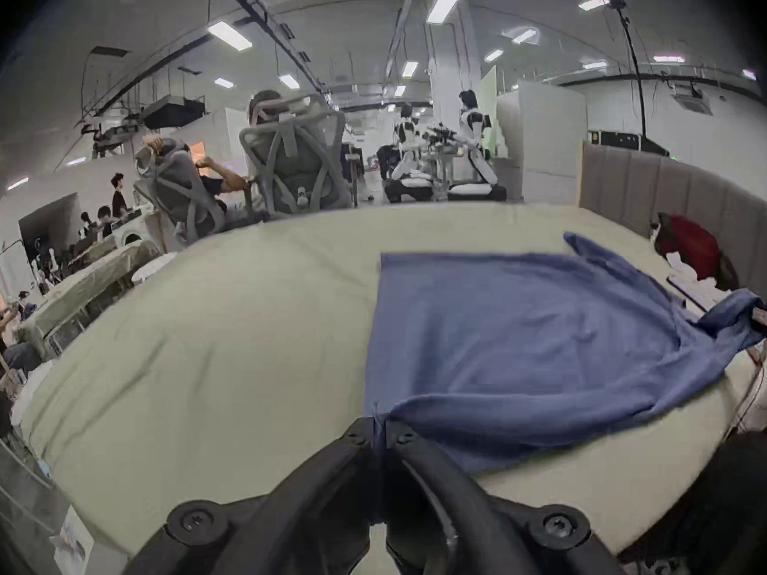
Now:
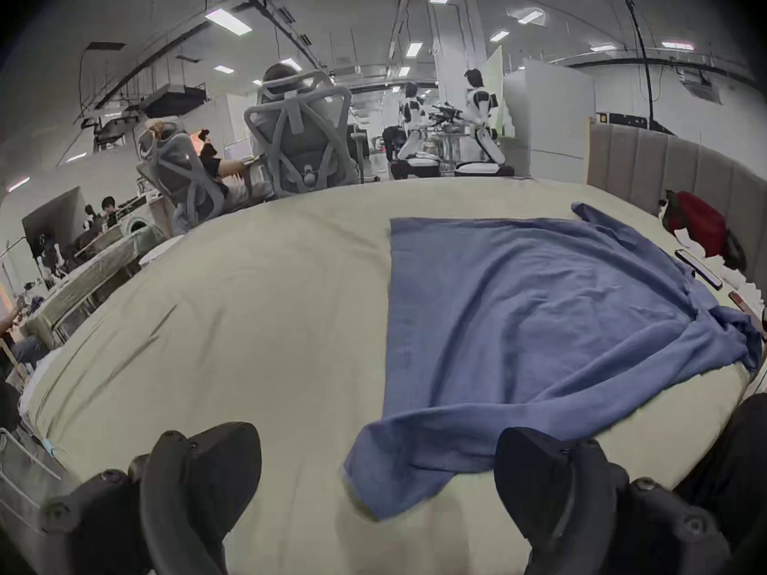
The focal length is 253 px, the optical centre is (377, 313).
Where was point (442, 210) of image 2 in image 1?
[432, 240]
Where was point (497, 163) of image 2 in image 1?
[490, 184]
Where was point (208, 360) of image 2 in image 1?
[202, 395]
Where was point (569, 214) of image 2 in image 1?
[559, 245]
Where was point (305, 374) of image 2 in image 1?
[295, 415]
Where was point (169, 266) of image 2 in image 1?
[163, 287]
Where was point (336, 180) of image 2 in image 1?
[329, 201]
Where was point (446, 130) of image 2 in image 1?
[440, 151]
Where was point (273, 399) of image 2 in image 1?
[264, 439]
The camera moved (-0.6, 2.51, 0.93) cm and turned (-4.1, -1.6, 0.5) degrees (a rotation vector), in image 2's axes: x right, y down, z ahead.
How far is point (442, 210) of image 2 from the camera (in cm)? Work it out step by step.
Same point in image 1: (432, 240)
Lens distortion: too large to triangulate
Depth ≈ 54.2 cm
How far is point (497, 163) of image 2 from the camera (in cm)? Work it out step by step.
Same point in image 1: (490, 184)
Lens distortion: too large to triangulate
Depth ≈ 245.7 cm
